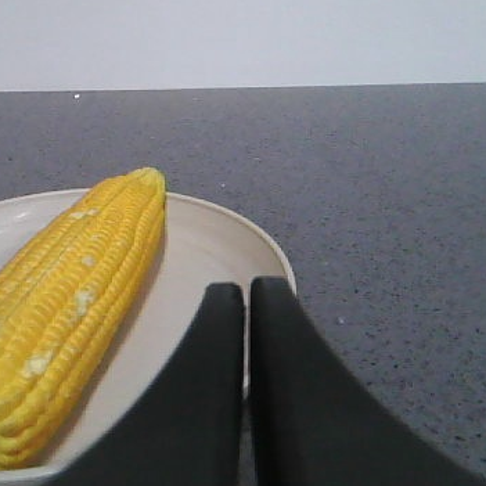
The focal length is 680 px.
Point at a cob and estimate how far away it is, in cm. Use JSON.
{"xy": [43, 315], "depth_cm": 24.5}
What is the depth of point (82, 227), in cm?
30.0
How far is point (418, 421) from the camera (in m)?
0.25
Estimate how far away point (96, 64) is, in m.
0.64
